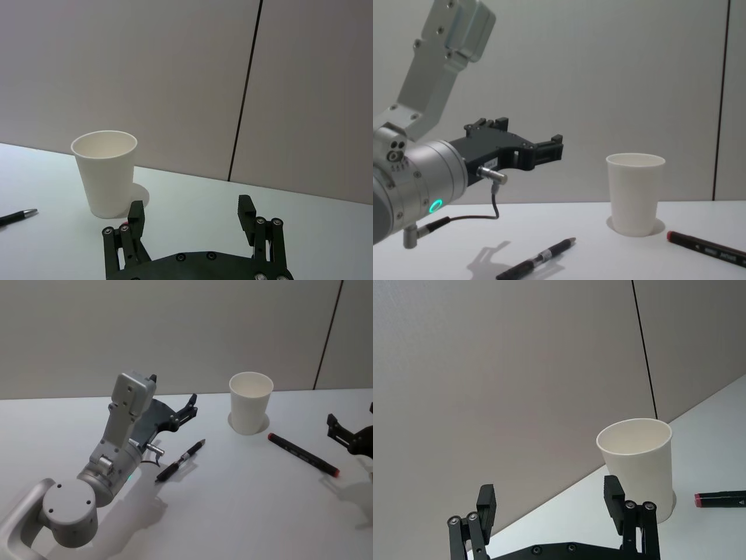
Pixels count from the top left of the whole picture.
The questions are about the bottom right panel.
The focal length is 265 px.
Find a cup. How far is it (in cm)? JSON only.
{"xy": [635, 461], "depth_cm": 28.6}
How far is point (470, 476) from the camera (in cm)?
35.9
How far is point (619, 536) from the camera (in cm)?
32.3
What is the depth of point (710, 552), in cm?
27.1
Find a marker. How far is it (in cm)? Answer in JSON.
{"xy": [723, 499], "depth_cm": 31.0}
